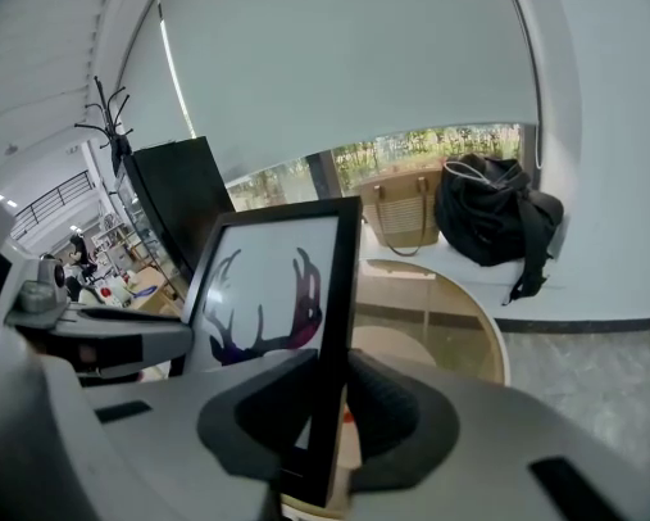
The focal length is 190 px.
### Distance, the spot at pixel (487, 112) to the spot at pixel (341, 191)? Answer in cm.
The distance of the spot at pixel (487, 112) from the spot at pixel (341, 191) is about 73.6cm.

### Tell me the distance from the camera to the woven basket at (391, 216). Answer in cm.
Measured from the camera, the woven basket at (391, 216) is 64.0cm away.

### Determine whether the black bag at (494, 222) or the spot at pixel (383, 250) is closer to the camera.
Comparing the black bag at (494, 222) and the spot at pixel (383, 250), the smaller distance from the camera belongs to the black bag at (494, 222).

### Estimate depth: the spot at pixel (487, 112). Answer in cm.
The image puts the spot at pixel (487, 112) at a depth of 38.9cm.

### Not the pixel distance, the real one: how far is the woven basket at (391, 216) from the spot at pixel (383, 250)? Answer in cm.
The Euclidean distance from the woven basket at (391, 216) to the spot at pixel (383, 250) measures 14.5cm.

